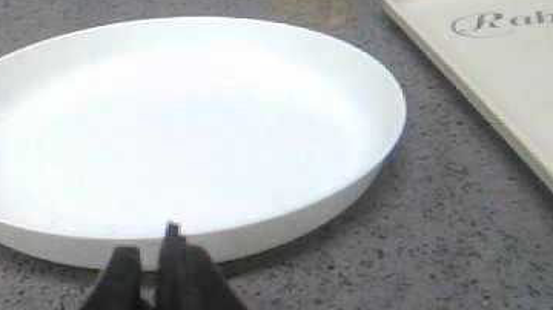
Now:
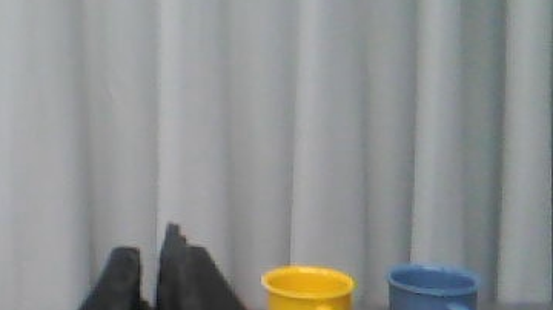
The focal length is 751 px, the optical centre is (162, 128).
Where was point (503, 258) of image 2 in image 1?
out of view
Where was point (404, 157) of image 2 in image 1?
out of view
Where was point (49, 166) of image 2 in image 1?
out of view
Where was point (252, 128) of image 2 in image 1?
out of view
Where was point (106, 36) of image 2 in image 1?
out of view
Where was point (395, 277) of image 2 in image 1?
out of view
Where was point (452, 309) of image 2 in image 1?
out of view
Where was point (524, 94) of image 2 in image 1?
out of view
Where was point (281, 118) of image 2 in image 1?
out of view
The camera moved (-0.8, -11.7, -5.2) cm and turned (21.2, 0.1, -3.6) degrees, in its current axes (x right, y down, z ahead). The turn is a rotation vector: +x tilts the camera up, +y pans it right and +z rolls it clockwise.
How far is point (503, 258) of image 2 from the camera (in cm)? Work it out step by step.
Match in image 1: out of view, so can't triangulate
Depth by eye ≈ 78.4 cm
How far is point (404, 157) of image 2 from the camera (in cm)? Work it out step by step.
Match in image 1: out of view, so can't triangulate
Depth by eye ≈ 77.5 cm
